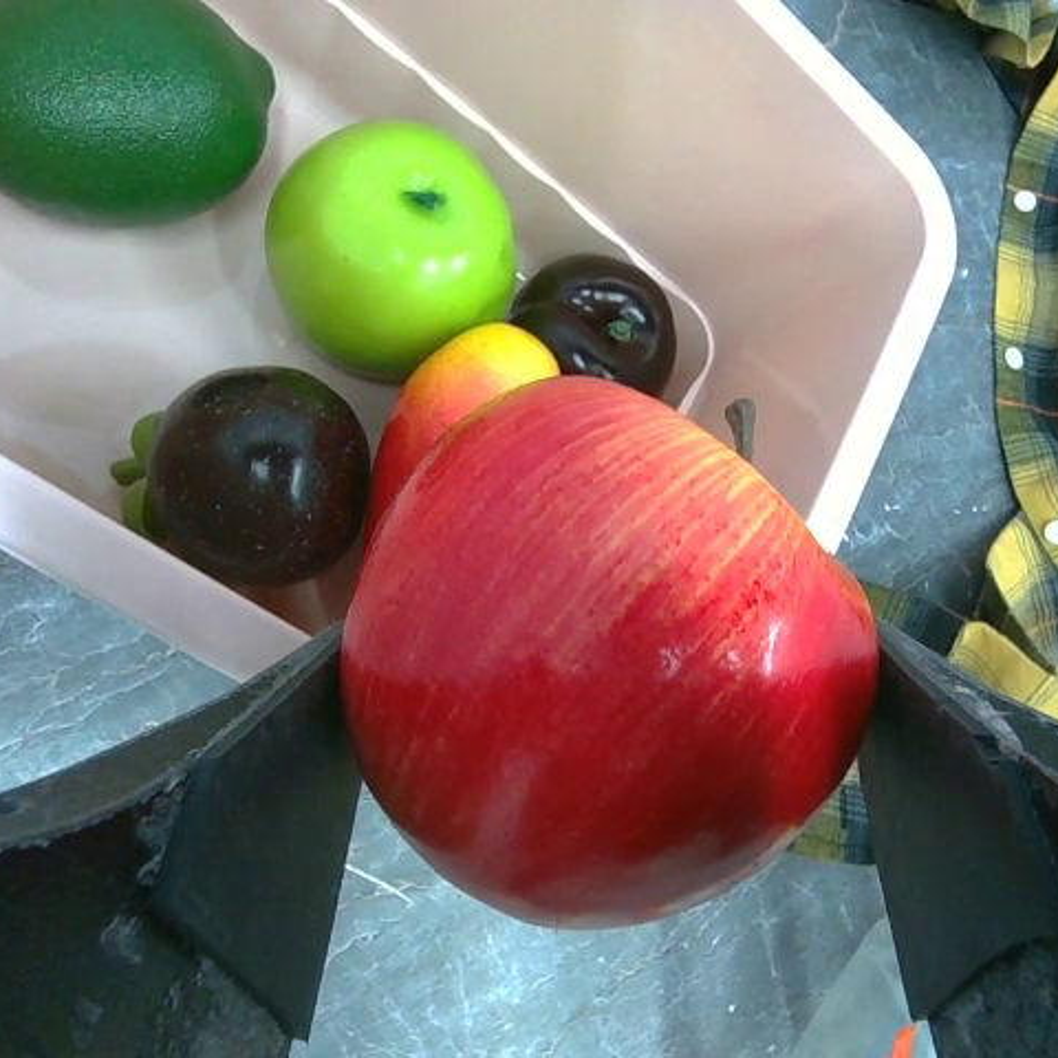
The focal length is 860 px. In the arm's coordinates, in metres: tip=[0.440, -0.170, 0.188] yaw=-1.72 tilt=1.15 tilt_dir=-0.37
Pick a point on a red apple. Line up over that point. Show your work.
Red apple: pixel (607, 651)
Spot straight below the gripper: (610, 638)
Offset right in the image ≈ -0.022 m
Offset up in the image ≈ -0.006 m
Image right, in the arm's axes = (cos(yaw), sin(yaw)) = (cos(-1.72), sin(-1.72)) = (-0.149, -0.989)
Image up, in the arm's axes = (-sin(yaw), cos(yaw)) = (0.989, -0.149)
Move = offset right · image right + offset up · image up = -0.022 · (-0.149, -0.989) + (-0.006) · (0.989, -0.149) = (-0.003, 0.023) m
Target = tip + move = (0.440, -0.170) + (-0.003, 0.023) = (0.437, -0.147) m
Length of the move = √((-0.003)² + 0.023²) = 0.023 m
Lined up before the move (within 0.02 m)? 0.023 ≥ 0.02, so no
